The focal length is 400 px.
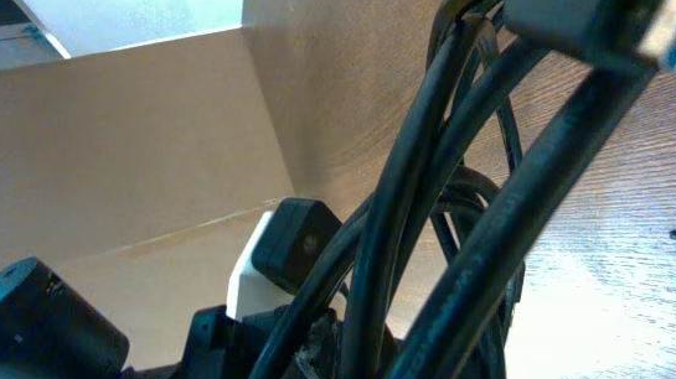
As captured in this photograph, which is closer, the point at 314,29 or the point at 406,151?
the point at 406,151

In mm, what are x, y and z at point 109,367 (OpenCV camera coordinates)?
(-100, 78, 179)

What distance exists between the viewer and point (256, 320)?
166 millimetres

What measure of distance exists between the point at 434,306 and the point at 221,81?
0.94 meters

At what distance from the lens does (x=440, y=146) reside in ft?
0.28

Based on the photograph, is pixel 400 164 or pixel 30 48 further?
pixel 30 48

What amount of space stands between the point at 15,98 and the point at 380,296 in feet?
3.28

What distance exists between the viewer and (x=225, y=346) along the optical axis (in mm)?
156

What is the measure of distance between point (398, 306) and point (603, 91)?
488 mm

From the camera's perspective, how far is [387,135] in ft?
1.34

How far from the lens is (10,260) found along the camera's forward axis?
77.2 cm

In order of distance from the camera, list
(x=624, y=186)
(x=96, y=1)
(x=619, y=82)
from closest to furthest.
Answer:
1. (x=619, y=82)
2. (x=624, y=186)
3. (x=96, y=1)

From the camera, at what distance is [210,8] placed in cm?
83.5

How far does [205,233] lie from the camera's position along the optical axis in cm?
86.8

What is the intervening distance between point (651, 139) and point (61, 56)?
39.87 inches

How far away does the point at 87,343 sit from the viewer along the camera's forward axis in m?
0.17

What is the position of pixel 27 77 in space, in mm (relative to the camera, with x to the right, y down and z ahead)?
(-627, -227, 828)

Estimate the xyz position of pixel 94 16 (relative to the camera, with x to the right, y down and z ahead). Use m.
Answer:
(-0.452, -0.322, 0.758)

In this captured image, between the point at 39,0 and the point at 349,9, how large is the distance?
590 mm

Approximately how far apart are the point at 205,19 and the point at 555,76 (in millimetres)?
831

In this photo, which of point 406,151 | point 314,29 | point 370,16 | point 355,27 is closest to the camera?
point 406,151

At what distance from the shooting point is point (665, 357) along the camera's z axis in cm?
19.3

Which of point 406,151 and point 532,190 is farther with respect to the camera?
point 406,151
